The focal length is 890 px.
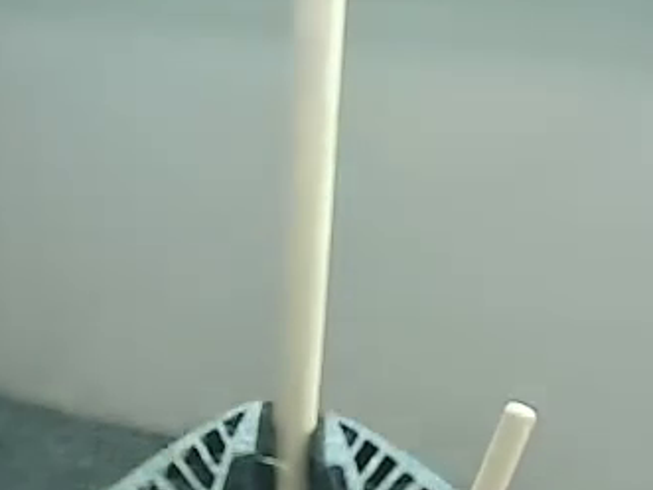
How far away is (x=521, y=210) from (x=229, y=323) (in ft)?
0.52

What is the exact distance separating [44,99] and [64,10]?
46 mm

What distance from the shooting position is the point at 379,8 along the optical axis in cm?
36.0

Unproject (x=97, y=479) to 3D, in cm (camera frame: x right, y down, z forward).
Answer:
(-11.2, 11.4, 43.6)

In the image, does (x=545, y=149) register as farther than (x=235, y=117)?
No

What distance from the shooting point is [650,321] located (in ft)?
1.22

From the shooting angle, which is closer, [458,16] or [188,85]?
[458,16]

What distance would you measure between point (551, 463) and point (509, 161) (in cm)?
14.4

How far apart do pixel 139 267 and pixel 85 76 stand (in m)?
0.10

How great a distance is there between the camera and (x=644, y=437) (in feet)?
1.28

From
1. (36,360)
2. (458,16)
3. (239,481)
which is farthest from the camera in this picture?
(36,360)

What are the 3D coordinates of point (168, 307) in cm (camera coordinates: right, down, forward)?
(-8.0, 3.2, 45.4)

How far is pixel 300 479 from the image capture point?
0.13 m

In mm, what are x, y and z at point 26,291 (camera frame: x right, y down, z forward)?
(-160, 25, 480)

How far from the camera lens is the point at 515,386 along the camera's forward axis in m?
0.40

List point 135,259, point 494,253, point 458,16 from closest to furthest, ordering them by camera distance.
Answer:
point 458,16
point 494,253
point 135,259

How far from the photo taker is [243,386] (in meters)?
0.46

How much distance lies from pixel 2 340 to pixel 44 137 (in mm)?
126

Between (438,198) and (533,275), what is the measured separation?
0.174 ft

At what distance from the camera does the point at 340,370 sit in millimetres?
433

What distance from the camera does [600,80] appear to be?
341 millimetres

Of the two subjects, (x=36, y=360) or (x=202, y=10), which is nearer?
(x=202, y=10)

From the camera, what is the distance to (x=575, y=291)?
379mm
